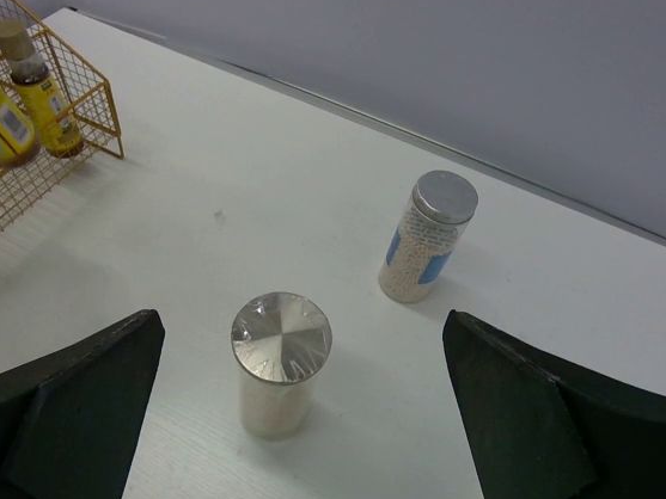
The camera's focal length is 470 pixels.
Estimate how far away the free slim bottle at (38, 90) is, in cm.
47.6
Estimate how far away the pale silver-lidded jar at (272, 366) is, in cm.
30.4
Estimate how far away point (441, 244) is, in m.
0.43
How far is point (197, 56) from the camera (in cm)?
78.6
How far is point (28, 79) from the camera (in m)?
0.46
